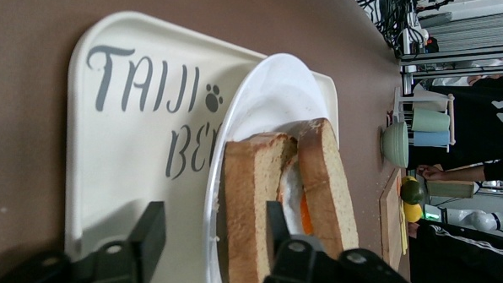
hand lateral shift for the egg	5 centimetres right.
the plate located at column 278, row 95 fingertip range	13 centimetres.
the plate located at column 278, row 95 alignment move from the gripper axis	5 centimetres right, 5 centimetres up.
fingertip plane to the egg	8 centimetres.
